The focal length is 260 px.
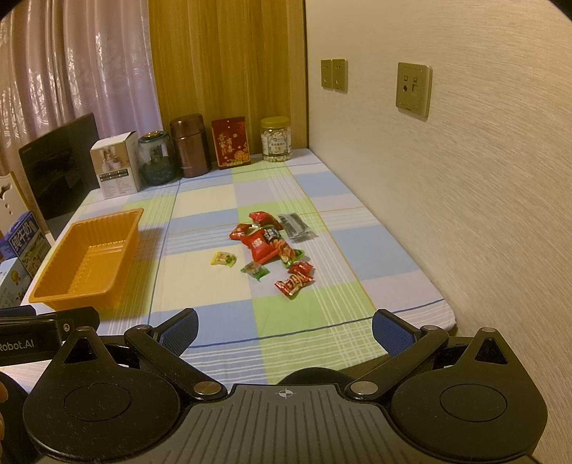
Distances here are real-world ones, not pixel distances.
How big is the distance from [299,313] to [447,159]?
31.7cm

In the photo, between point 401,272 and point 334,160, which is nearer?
point 401,272

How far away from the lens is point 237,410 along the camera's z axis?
0.161 feet

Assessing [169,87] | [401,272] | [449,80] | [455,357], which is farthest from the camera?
[169,87]

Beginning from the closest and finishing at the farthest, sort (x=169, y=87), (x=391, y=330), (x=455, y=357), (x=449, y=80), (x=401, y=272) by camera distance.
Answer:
(x=455, y=357), (x=391, y=330), (x=449, y=80), (x=401, y=272), (x=169, y=87)

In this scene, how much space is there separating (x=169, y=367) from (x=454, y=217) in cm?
39.7

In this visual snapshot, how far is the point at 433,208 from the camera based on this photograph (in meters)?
0.379

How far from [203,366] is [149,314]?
0.466ft

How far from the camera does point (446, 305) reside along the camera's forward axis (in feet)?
1.189

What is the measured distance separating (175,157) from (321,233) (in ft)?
1.855

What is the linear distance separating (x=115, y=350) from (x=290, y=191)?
2.089 ft

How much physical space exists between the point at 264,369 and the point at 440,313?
0.900 feet

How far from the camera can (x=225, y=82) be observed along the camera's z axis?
2.426 ft

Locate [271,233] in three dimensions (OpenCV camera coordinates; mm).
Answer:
(-26, -24, 512)

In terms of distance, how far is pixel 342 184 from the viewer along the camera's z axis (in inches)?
27.69

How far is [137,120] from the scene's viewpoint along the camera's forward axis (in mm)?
1417

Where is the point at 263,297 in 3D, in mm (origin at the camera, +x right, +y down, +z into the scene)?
(-34, 80, 410)

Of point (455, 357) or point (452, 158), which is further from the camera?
point (452, 158)

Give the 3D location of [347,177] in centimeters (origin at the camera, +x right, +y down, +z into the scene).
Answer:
(16.7, -18.5, 68.4)

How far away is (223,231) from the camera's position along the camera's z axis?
0.560 metres

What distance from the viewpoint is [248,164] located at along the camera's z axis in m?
0.844

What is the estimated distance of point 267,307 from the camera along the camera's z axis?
0.394 meters

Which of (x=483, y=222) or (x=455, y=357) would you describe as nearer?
(x=455, y=357)
